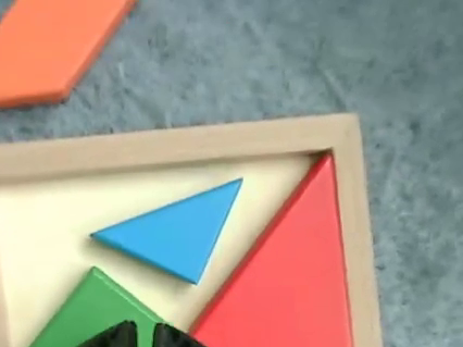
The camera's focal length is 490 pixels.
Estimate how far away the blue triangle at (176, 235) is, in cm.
14.8
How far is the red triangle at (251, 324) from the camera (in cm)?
14.7
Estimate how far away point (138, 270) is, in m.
0.15
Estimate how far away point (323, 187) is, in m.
0.15
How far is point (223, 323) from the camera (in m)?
0.14
